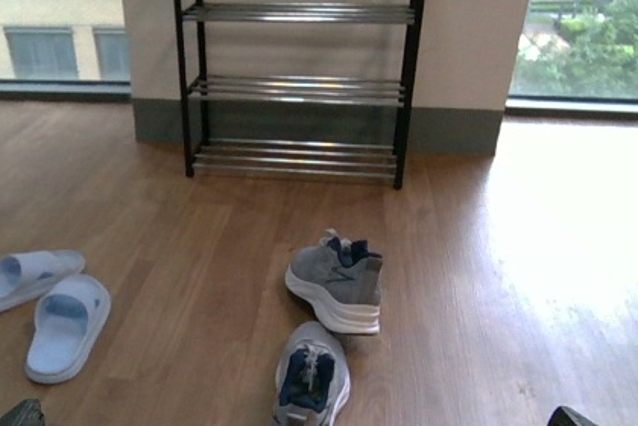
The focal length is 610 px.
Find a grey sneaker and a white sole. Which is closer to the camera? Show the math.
Grey sneaker: pixel (312, 370), depth ~ 72.4 cm
White sole: pixel (342, 317), depth ~ 92.4 cm
Depths: 72.4 < 92.4
Closer: grey sneaker
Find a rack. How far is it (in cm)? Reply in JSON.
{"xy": [372, 160], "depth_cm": 156.7}
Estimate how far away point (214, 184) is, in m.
1.44
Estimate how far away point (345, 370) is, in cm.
84.3
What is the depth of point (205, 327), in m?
0.97
